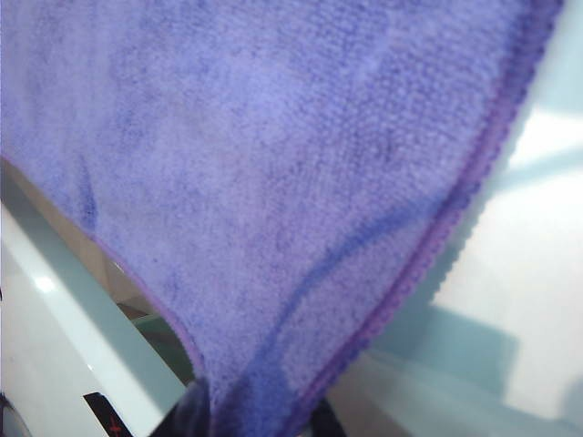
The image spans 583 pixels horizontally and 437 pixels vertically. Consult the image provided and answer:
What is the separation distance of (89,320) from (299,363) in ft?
0.676

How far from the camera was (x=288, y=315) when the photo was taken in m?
0.110

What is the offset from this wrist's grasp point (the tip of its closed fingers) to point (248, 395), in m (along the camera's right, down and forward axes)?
(-0.004, 0.012, 0.019)

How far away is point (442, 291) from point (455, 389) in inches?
0.89

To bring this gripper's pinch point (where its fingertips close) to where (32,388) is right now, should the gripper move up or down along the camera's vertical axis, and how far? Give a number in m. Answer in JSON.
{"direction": "down", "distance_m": 0.114}

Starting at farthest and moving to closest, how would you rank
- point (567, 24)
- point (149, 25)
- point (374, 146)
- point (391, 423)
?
point (149, 25)
point (391, 423)
point (374, 146)
point (567, 24)

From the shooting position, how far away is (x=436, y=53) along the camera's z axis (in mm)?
74

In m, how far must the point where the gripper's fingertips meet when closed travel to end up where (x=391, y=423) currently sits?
0.039

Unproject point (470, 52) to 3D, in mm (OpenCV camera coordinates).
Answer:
(29, -28, 71)

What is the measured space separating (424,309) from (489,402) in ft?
0.074

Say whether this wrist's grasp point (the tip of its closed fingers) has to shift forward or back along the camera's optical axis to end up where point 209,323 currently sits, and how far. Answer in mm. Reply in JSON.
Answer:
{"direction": "forward", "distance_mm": 40}

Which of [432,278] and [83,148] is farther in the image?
[83,148]

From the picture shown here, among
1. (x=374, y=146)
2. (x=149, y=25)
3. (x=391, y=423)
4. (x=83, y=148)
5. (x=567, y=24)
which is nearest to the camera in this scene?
(x=567, y=24)

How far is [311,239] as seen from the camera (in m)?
0.101

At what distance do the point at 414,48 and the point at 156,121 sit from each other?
0.092 m

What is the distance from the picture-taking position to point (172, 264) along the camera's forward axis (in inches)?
5.87

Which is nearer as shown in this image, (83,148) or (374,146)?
(374,146)

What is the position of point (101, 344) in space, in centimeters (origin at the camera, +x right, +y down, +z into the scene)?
(-11.8, 7.7, 25.2)

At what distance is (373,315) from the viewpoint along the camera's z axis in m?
0.094

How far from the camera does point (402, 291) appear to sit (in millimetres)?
91

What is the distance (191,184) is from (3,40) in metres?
0.171

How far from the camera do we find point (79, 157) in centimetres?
18.2

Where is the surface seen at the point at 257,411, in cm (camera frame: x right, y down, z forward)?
(-1.0, 5.2, 11.1)

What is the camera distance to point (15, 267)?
321mm

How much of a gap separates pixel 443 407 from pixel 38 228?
0.322 meters

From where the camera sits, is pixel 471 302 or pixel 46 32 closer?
pixel 471 302

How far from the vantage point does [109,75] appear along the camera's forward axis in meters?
0.152
